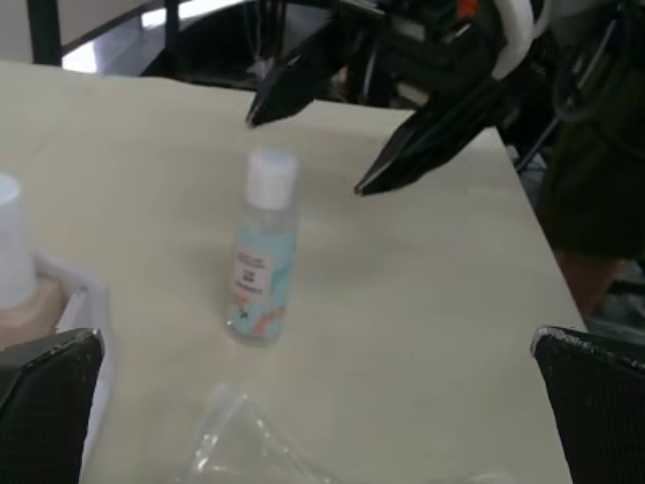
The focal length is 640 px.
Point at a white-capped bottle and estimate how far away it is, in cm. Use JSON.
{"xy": [267, 225], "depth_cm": 29.9}
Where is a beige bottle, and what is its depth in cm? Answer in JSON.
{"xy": [7, 306], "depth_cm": 23.0}
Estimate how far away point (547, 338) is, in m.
0.096
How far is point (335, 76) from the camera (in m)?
0.331
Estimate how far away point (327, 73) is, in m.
0.325
